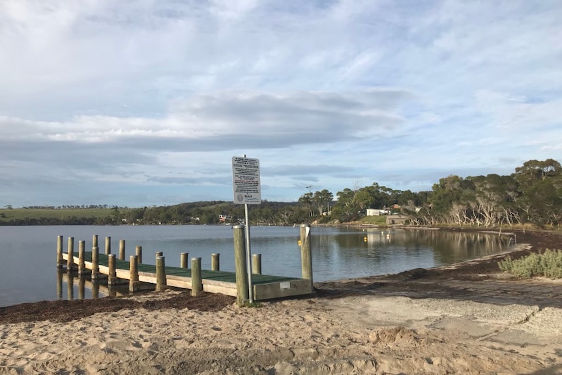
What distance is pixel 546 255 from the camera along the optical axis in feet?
56.7

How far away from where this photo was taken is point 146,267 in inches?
756

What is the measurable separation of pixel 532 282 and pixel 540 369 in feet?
35.5

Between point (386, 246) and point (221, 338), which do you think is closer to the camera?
point (221, 338)

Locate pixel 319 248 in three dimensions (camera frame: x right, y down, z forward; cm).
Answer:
(384, 607, 4353)

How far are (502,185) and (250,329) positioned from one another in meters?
75.7

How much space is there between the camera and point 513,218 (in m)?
74.8

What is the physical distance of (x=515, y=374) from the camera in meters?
4.94

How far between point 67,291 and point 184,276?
8996 mm

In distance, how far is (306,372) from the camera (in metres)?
5.16

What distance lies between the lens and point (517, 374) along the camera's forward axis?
4918 millimetres

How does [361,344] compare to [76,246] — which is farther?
[76,246]

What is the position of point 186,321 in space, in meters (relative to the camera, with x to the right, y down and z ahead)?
(-1.79, 2.53, 8.33)

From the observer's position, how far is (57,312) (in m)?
10.4

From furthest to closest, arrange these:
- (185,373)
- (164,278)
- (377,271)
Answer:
(377,271), (164,278), (185,373)

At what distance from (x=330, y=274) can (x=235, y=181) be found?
49.3 feet

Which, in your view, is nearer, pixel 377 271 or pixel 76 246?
pixel 377 271

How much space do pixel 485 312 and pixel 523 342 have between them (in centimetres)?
220

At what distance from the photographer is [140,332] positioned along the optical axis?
7.37m

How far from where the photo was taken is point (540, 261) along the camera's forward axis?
16.5 m

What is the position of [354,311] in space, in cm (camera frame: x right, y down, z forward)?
(153, 255, 906)

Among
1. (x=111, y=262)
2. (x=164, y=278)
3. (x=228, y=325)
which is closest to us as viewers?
(x=228, y=325)

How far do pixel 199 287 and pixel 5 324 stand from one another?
4.85 metres
